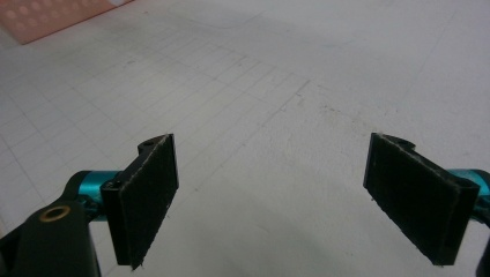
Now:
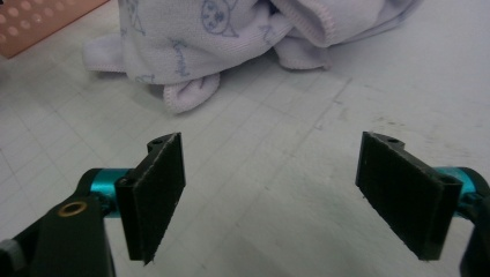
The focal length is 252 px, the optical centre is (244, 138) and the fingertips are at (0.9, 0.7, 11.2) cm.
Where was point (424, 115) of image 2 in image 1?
[354, 106]
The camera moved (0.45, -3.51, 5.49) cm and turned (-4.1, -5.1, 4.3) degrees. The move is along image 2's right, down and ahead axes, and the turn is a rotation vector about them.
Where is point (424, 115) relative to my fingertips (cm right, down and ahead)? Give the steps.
Match in image 1: (354, 106)
Lens distortion: small
Corrected for the turn = (354, 106) rotated by (4.1, 5.1, -4.3) degrees = (380, 76)
Parallax in x = 380 - 424 = -44 px
Pixels from centre = 380 - 244 = 136 px
Depth = (focal length * move right - pixels from centre * move ahead) / parallax = (252 * 0.45 - 136 * 5.49) / (-44) = (113.4 - 746.64) / (-44) = -633.24 / (-44) = 14.4 cm
Right of the camera = (x - centre x) * depth / focal length = (424 - 244) * 14.4 / 252 = 10.3 cm
Down from the camera = (y - centre y) * depth / focal length = (115 - 138) * 14.4 / 252 = -1.3 cm
From the fingertips = (right, down, depth) - fingertips = (10.3, -1.3, 14.4) - (0.9, 0.7, 11.2) = (9.4, -2.0, 3.2) cm
Would the fingertips close on that exact spot? no
